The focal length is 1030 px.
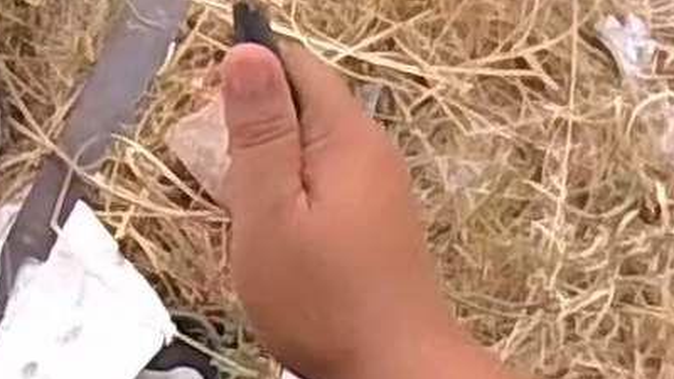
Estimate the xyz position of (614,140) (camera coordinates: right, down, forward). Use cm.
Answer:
(18.8, -3.4, 70.6)

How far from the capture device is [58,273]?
0.696 meters

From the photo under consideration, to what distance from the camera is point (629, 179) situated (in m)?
0.694

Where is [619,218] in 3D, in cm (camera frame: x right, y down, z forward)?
(18.5, 1.8, 68.9)

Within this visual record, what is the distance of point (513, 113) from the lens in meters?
0.732

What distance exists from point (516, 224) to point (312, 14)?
0.685 ft

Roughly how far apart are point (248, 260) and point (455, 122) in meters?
0.384

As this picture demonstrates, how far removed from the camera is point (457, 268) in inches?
27.24

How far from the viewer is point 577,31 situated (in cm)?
72.9

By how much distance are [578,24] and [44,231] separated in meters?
0.403

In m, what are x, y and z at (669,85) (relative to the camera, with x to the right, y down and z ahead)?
(0.235, -0.075, 0.734)

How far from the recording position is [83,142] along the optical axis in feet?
2.338

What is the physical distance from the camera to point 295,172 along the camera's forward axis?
343 mm

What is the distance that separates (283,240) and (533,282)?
0.363m

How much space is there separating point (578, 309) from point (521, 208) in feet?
0.296

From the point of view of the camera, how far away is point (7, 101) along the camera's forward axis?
0.712 meters

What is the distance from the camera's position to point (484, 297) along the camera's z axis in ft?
2.228
